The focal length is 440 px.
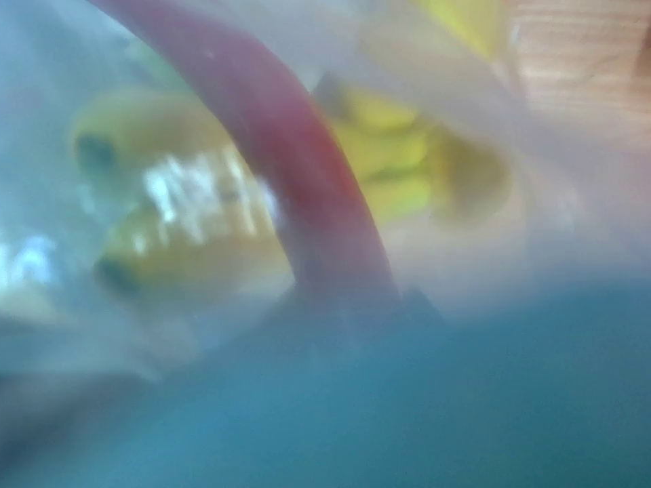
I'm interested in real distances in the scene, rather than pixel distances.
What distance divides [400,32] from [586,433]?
0.841 feet

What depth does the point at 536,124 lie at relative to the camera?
25.9 cm

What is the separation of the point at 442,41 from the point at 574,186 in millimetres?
125

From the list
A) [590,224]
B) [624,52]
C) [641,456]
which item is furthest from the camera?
[590,224]

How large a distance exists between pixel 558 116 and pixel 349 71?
0.129 m

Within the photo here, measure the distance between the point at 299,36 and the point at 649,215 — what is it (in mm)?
251

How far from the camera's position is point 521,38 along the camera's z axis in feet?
0.785

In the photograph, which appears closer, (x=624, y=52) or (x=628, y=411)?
(x=628, y=411)

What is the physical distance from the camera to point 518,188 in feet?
0.914

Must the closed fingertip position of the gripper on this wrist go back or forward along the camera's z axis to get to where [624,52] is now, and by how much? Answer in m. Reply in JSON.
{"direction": "forward", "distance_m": 0.083}

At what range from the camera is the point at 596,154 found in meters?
0.260

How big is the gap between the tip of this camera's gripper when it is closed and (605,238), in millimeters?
225

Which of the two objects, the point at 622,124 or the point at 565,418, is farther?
the point at 622,124

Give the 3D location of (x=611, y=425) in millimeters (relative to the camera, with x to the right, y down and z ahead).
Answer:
(21, 14, 31)

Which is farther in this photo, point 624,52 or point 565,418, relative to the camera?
point 624,52

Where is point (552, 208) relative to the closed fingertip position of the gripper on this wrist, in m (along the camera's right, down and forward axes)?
(0.142, -0.040, 0.131)

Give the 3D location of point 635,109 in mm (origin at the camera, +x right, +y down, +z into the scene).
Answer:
(183, -80, 245)

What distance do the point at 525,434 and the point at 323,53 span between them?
0.254 metres

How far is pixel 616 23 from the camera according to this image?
0.227m

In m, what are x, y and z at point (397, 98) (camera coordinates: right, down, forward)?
(0.044, -0.089, 0.265)

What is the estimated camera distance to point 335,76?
10.50 inches

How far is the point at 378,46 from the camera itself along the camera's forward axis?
255mm

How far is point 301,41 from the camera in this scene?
259 millimetres

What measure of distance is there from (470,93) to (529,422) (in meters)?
0.248

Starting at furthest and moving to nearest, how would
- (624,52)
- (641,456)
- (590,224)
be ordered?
1. (590,224)
2. (624,52)
3. (641,456)

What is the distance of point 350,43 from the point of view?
0.842ft
